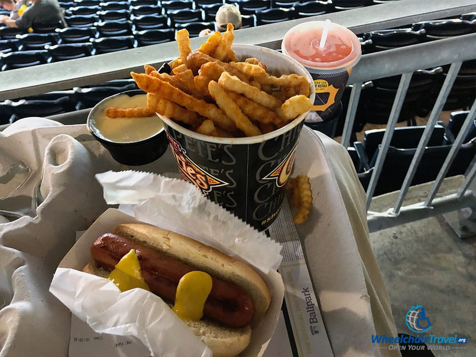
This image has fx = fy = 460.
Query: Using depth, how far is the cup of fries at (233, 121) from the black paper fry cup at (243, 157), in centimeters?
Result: Somewhere around 3 centimetres.
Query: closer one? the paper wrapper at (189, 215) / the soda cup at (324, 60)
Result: The paper wrapper is nearer.
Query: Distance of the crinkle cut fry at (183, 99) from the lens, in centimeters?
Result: It's 37 centimetres away.
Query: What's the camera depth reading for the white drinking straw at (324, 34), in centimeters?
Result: It's roughly 50 centimetres from the lens.
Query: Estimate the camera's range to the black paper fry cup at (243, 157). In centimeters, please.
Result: Roughly 38 centimetres from the viewpoint.
